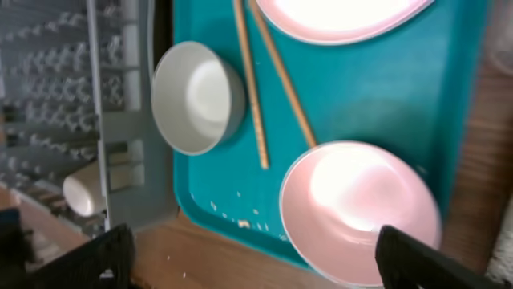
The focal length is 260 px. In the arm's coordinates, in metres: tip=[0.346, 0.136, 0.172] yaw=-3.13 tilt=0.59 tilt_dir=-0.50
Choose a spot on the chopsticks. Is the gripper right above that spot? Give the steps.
Chopsticks: at (252, 88)
Going straight down, the gripper lands at: (345, 160)
Offset right in the image ~ -0.105 m
Offset up in the image ~ 0.064 m
Image right, in the arm's axes = (cos(yaw), sin(yaw)) = (cos(-3.13), sin(-3.13)) = (-1.000, -0.012)
Image up, in the arm's axes = (-sin(yaw), cos(yaw)) = (0.012, -1.000)
Move = offset right * image right + offset up * image up = -0.105 * (-1.000, -0.012) + 0.064 * (0.012, -1.000) = (0.106, -0.063) m
New position = tip + move = (0.346, 0.136) + (0.106, -0.063) = (0.452, 0.073) m
Length of the move = sqrt(0.106**2 + (-0.063)**2) = 0.123 m
Lined up (within 0.02 m)? 0.123 >= 0.02, so no
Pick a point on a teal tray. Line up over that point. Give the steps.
Teal tray: at (385, 88)
Going straight down, the gripper lands at: (345, 160)
Offset right in the image ~ 0.025 m
Offset up in the image ~ 0.062 m
Image right, in the arm's axes = (cos(yaw), sin(yaw)) = (cos(-3.13), sin(-3.13)) = (-1.000, -0.012)
Image up, in the arm's axes = (-sin(yaw), cos(yaw)) = (0.012, -1.000)
Move = offset right * image right + offset up * image up = 0.025 * (-1.000, -0.012) + 0.062 * (0.012, -1.000) = (-0.024, -0.062) m
New position = tip + move = (0.346, 0.136) + (-0.024, -0.062) = (0.322, 0.074) m
Length of the move = sqrt((-0.024)**2 + (-0.062)**2) = 0.066 m
Lined up before moving (within 0.02 m)? 0.066 >= 0.02, so no
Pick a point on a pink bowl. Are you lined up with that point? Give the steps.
Pink bowl: at (361, 204)
Going straight down, the gripper lands at: (345, 160)
Offset right in the image ~ 0.014 m
Offset up in the image ~ -0.042 m
Image right, in the arm's axes = (cos(yaw), sin(yaw)) = (cos(-3.13), sin(-3.13)) = (-1.000, -0.012)
Image up, in the arm's axes = (-sin(yaw), cos(yaw)) = (0.012, -1.000)
Move = offset right * image right + offset up * image up = 0.014 * (-1.000, -0.012) + (-0.042) * (0.012, -1.000) = (-0.015, 0.042) m
New position = tip + move = (0.346, 0.136) + (-0.015, 0.042) = (0.331, 0.178) m
Length of the move = sqrt((-0.015)**2 + 0.042**2) = 0.045 m
Lined up (within 0.02 m)? 0.045 >= 0.02, so no
